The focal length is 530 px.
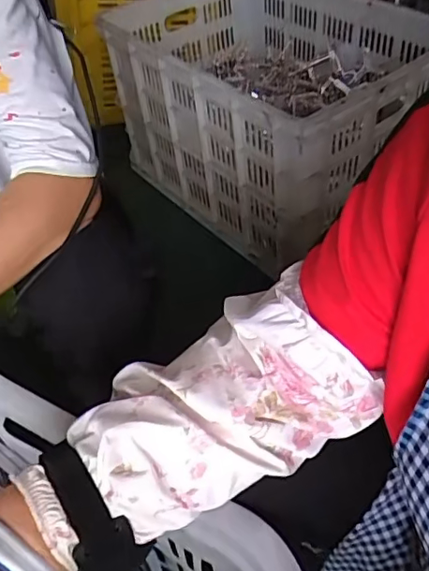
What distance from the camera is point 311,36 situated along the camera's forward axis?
4.159 feet

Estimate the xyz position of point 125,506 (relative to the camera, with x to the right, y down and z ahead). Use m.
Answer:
(-0.052, 0.131, 0.321)

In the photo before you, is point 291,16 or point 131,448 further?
point 291,16

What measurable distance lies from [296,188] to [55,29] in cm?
46.6

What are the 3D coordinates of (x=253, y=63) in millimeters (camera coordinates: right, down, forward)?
(88, -503, 1182)

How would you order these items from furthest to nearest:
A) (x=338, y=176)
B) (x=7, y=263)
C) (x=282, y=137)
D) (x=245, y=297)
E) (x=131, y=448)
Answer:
1. (x=338, y=176)
2. (x=282, y=137)
3. (x=7, y=263)
4. (x=245, y=297)
5. (x=131, y=448)

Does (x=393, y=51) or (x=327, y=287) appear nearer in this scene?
(x=327, y=287)

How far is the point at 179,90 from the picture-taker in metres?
1.027

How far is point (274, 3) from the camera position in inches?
52.60

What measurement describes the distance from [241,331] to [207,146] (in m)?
0.788

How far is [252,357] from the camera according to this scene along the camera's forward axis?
1.154 ft

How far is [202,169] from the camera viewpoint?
3.728ft

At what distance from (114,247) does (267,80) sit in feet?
2.473

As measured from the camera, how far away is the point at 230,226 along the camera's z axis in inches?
46.24

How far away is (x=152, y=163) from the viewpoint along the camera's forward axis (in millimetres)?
1334

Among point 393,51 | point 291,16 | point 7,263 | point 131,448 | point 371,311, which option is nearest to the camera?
point 371,311

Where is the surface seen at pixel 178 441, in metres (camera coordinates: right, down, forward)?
(-0.022, 0.095, 0.328)

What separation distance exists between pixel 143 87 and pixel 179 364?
908 mm

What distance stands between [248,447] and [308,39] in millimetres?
1186

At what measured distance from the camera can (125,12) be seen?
3.988 feet

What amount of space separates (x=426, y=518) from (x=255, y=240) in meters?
0.823

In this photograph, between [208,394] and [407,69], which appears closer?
[208,394]

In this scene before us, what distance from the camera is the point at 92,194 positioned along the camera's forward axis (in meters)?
0.535
